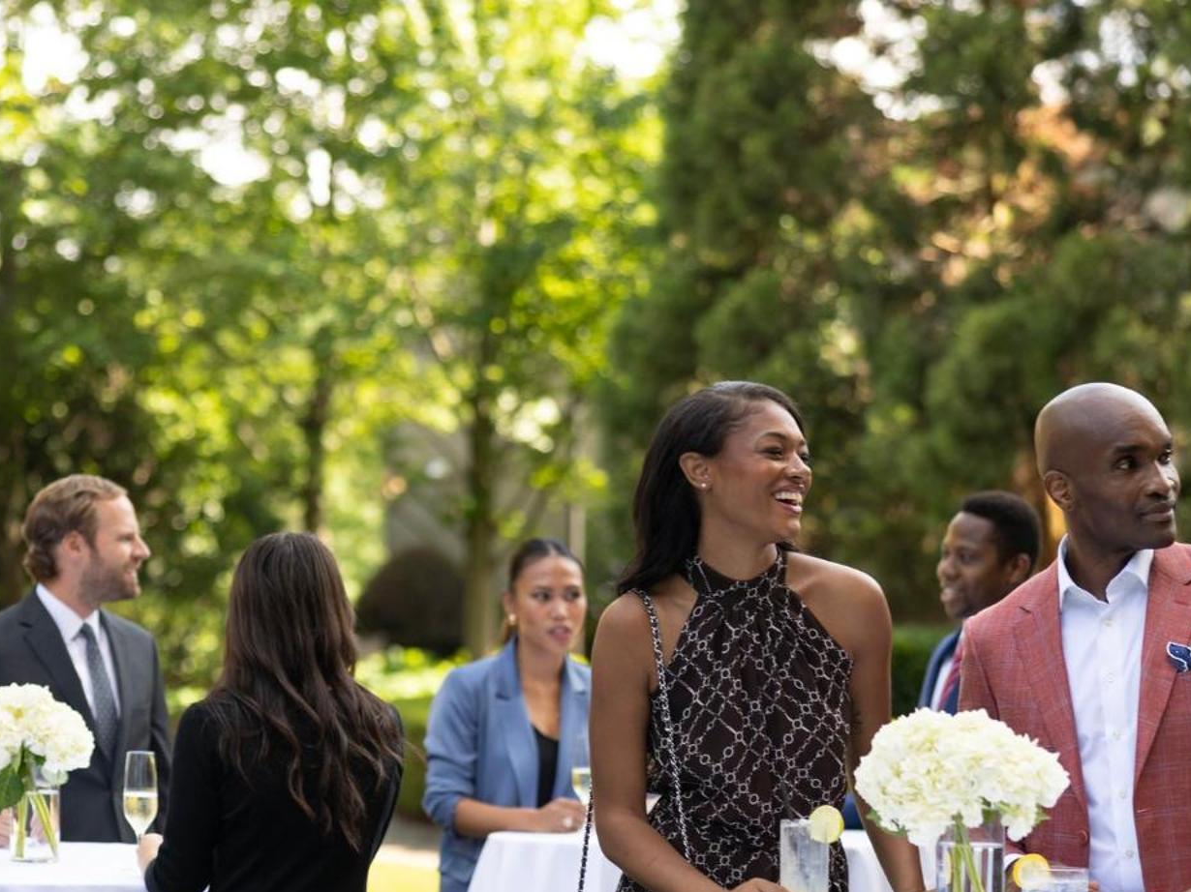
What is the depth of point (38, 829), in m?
6.676
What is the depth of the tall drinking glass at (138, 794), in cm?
625.4
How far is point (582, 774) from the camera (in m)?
7.295
